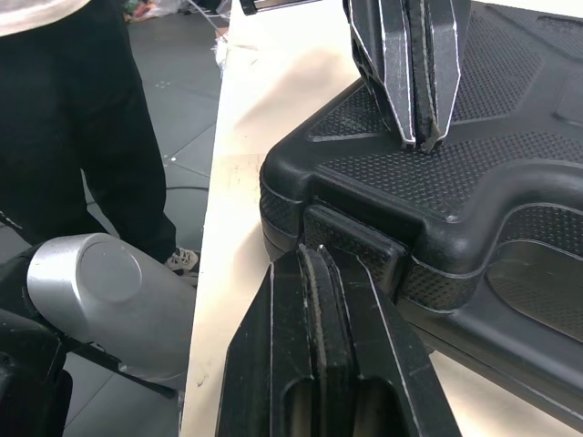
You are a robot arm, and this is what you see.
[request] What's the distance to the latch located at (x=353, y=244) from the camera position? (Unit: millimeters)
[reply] Estimated at 97 mm.
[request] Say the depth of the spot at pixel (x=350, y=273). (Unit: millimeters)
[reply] It's roughly 75 mm from the lens.
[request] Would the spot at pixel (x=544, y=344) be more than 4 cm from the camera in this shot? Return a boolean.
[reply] True
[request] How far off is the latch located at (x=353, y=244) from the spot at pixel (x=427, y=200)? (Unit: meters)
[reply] About 0.022 m.
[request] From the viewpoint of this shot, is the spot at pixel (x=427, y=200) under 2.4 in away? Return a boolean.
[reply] False
